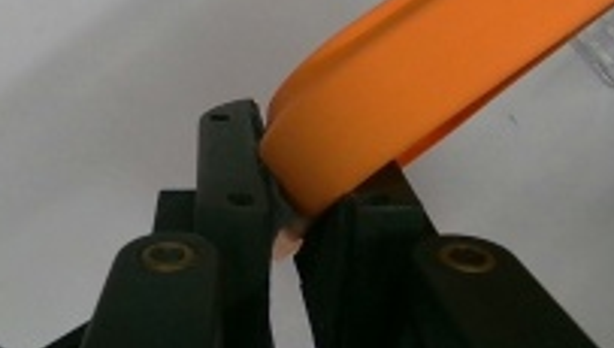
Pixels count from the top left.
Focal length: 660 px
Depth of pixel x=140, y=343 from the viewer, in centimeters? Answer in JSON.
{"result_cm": 6.1}
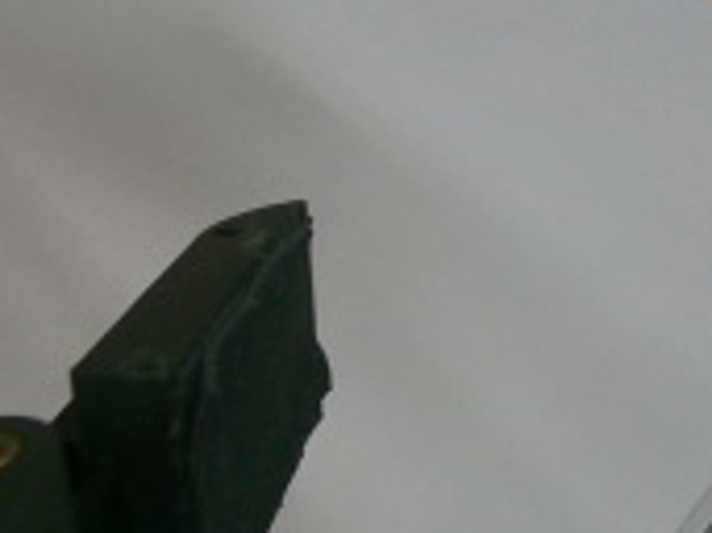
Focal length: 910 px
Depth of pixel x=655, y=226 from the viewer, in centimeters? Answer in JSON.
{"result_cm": 31.8}
